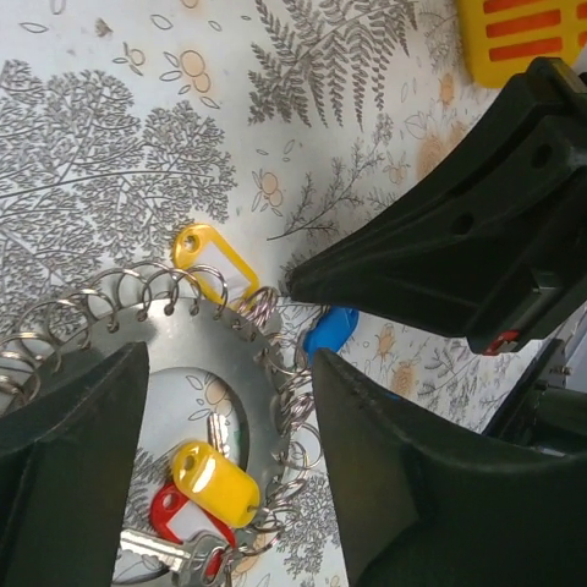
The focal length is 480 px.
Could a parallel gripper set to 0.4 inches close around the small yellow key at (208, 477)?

no

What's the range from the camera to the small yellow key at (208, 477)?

roughly 196 millimetres

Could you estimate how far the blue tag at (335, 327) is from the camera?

roughly 250 millimetres

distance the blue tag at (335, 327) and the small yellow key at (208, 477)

roughly 102 millimetres

